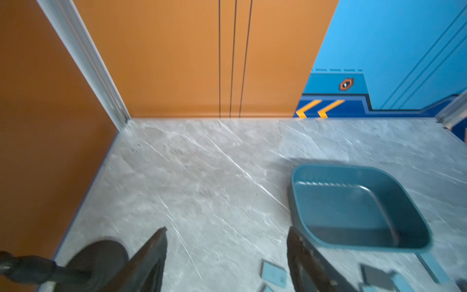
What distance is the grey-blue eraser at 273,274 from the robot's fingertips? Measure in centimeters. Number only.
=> 28.8
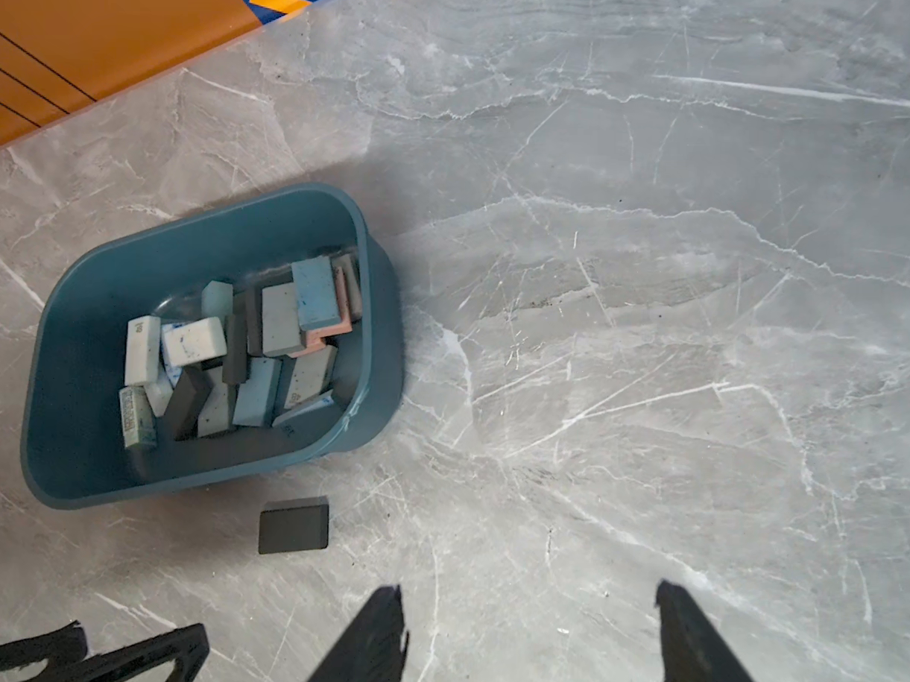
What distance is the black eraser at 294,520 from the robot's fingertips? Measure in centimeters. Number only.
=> 28.1
